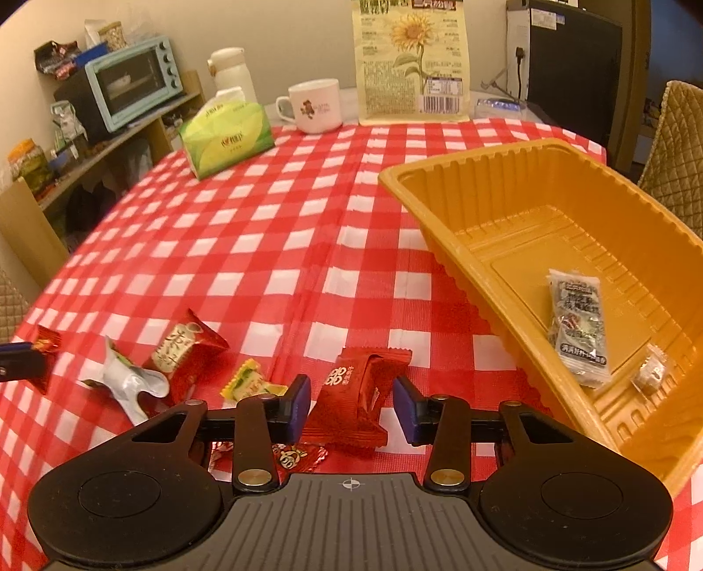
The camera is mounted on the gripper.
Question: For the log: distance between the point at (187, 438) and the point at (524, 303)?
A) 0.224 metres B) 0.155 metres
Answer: A) 0.224 metres

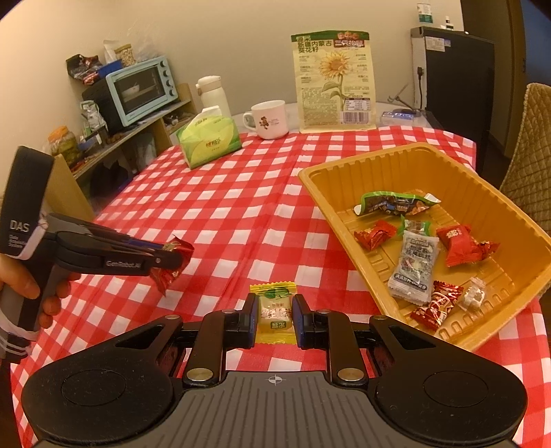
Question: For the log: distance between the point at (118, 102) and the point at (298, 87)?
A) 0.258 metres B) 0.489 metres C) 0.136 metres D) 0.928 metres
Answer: D) 0.928 metres

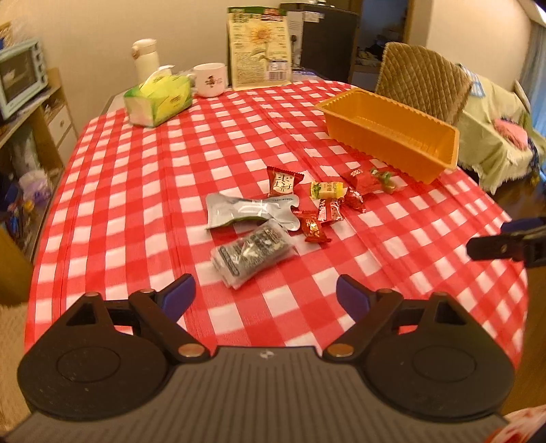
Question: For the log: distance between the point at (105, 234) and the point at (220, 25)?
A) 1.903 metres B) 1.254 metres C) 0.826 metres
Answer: B) 1.254 metres

